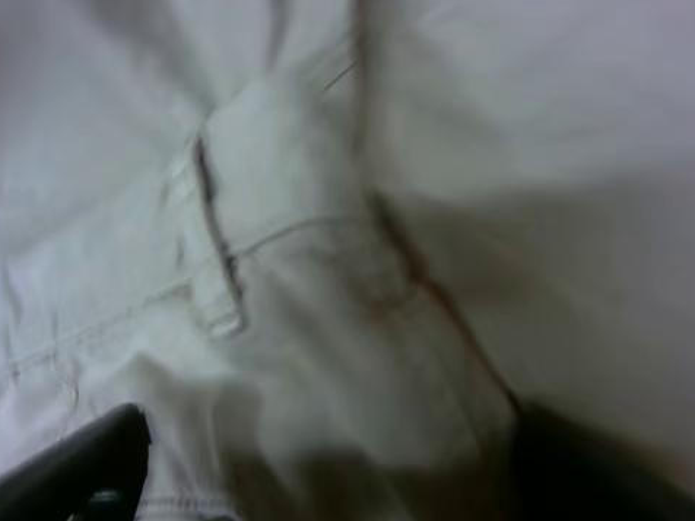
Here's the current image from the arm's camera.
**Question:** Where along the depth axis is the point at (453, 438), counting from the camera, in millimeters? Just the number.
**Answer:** 100

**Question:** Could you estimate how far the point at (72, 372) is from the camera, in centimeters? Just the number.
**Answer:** 14.1

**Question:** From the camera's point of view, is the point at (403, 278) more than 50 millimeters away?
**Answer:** yes

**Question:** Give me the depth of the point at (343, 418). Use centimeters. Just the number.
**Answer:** 10.3

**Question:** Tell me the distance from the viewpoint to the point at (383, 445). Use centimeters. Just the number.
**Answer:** 10.1

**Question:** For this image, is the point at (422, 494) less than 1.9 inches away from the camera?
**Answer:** no

